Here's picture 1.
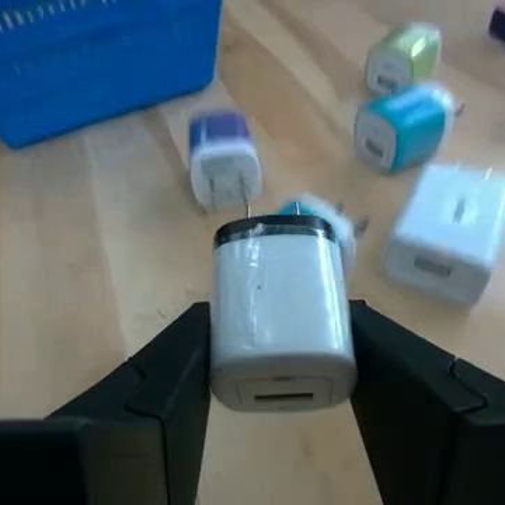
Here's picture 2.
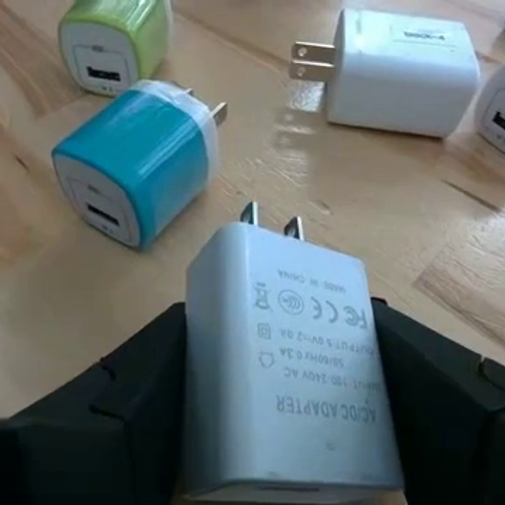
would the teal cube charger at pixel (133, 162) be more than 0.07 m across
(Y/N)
N
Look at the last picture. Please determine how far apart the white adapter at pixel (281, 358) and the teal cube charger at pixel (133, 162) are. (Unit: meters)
My estimate is 0.06 m.
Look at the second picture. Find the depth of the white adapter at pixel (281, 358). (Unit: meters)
0.08 m from the camera.
